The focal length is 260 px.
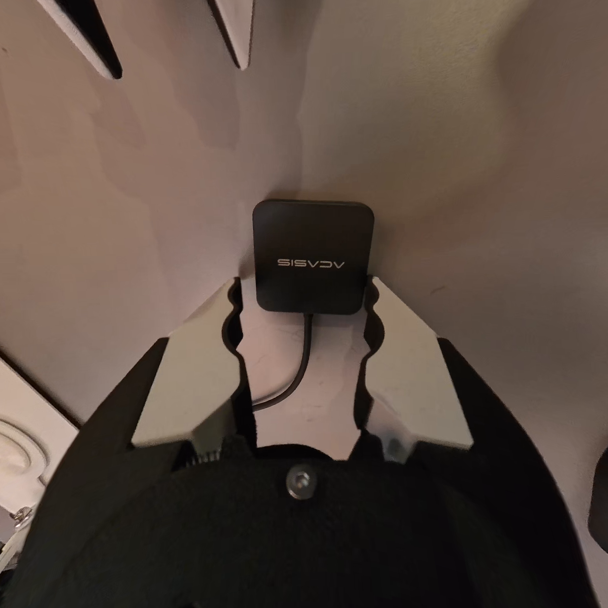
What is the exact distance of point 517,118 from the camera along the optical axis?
11.7 centimetres

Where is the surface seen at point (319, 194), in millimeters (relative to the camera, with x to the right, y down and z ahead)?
(8, -57, 134)

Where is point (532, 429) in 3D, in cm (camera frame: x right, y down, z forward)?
(17.7, 9.7, 19.7)

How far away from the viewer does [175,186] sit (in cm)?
13.6

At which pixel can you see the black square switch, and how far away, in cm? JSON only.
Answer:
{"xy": [312, 260], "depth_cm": 13.5}

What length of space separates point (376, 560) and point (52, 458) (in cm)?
32.1

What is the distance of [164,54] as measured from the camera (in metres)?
0.113

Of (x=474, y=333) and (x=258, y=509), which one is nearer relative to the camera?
(x=258, y=509)

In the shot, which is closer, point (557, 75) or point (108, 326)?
point (557, 75)

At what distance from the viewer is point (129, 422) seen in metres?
0.063

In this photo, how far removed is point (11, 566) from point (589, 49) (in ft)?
1.865

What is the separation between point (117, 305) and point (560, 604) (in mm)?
211

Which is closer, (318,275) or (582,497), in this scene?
(318,275)

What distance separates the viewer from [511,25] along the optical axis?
10.4cm

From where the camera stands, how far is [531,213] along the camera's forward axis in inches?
5.26

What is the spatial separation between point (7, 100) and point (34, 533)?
18.4 cm

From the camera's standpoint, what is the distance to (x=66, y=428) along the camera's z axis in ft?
0.697

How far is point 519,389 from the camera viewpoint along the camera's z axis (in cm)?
18.2
